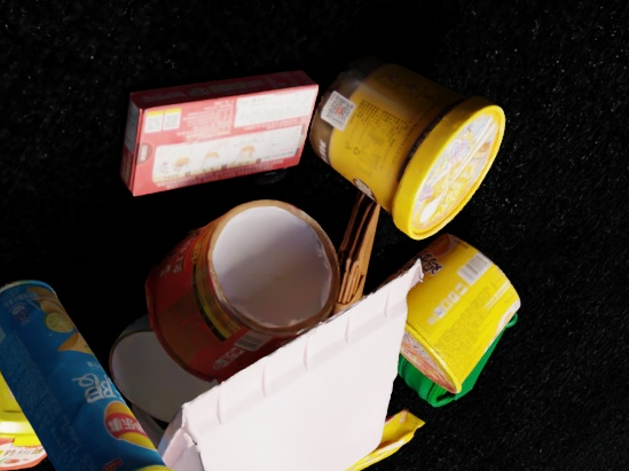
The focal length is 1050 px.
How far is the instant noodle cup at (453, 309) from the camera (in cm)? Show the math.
Endpoints: (487, 257), (406, 383)
Physical size ≈ 15.1 cm
Apparent size = √((487 - 406)² + (383 - 257)²) = 150 px
Depth = focal length × physical size / apparent size = 1050 × 15.1 / 150 = 105.7 cm
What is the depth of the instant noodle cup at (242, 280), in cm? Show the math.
Endpoints: (157, 339), (327, 234)
Physical size ≈ 15.7 cm
Apparent size = √((327 - 157)² + (339 - 234)²) = 200 px
Depth = focal length × physical size / apparent size = 1050 × 15.7 / 200 = 82.4 cm
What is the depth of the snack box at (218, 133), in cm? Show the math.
Endpoints: (122, 145), (310, 121)
Physical size ≈ 14.4 cm
Apparent size = √((310 - 122)² + (145 - 121)²) = 190 px
Depth = focal length × physical size / apparent size = 1050 × 14.4 / 190 = 79.6 cm
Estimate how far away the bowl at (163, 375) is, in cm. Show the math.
Endpoints: (121, 332), (190, 400)
Physical size ≈ 8.4 cm
Apparent size = √((190 - 121)² + (400 - 332)²) = 97 px
Depth = focal length × physical size / apparent size = 1050 × 8.4 / 97 = 90.9 cm
